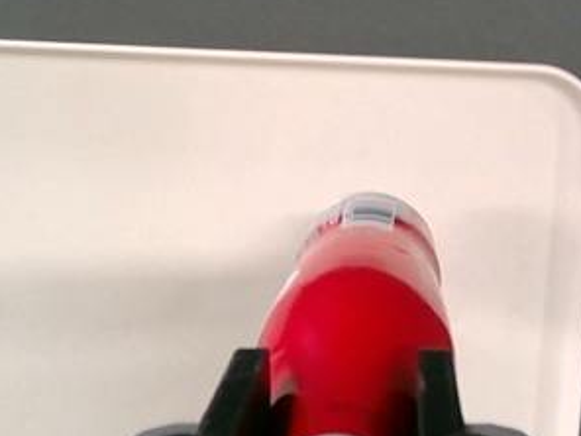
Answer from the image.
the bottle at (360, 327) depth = 16.2cm
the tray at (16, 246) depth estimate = 38.5cm
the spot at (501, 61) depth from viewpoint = 34.2cm
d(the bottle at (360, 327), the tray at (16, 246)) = 26.6cm
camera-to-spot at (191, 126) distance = 36.2cm
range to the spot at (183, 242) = 37.6cm
